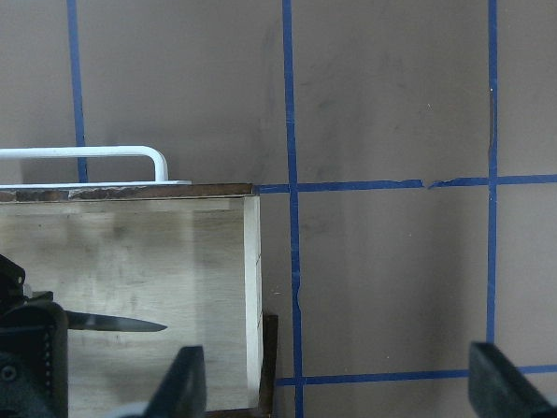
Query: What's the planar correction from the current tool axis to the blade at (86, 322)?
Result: Left: 20.6 cm and down: 7.8 cm.
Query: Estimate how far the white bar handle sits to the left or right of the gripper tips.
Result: Left: 16.3 cm.
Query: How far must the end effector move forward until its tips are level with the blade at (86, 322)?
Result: 22.4 cm.
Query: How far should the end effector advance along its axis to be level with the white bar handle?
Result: 21.1 cm.
